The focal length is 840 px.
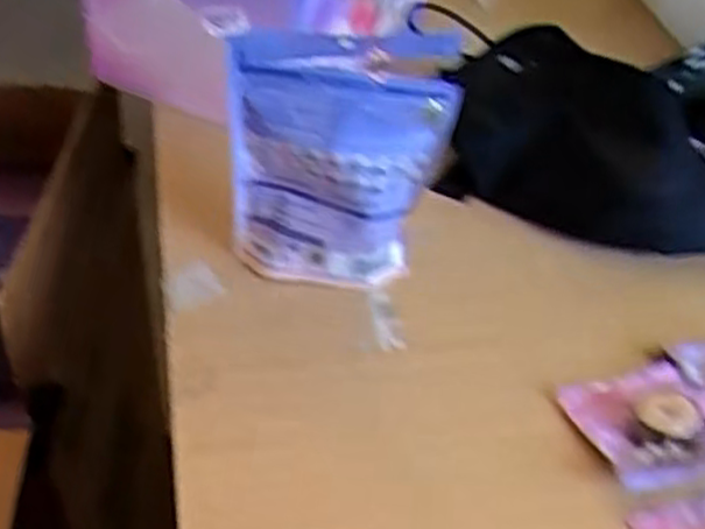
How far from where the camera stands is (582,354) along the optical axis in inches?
21.60

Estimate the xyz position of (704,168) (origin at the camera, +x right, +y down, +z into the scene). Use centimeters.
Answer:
(24.8, -6.8, 59.8)

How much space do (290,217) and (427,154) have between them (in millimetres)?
100

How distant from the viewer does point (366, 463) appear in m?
0.45

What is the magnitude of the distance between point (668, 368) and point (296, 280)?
0.782 feet

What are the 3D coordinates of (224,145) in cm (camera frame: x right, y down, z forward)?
(-10.9, -10.2, 71.5)

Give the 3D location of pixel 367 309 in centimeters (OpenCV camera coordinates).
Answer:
(1.0, 2.9, 54.5)

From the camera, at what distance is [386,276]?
55.7 cm

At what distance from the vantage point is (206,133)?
0.72 metres

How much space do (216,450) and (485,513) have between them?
14.7 centimetres

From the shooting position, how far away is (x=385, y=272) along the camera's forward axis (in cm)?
55.1

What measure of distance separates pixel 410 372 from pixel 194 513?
155 mm

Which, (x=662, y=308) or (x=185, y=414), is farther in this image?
(x=662, y=308)

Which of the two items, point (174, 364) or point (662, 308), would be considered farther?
point (662, 308)

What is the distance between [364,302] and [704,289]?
0.788 ft

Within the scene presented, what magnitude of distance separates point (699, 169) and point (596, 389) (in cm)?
19.7

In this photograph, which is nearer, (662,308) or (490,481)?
(490,481)

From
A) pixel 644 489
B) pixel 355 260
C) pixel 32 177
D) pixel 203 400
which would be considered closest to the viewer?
pixel 644 489

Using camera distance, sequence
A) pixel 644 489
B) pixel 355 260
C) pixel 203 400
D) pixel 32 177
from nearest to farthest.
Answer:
pixel 644 489
pixel 203 400
pixel 355 260
pixel 32 177

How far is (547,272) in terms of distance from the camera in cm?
60.7

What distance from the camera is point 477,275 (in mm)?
587

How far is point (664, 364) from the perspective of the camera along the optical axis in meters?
0.50

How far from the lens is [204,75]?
2.223ft
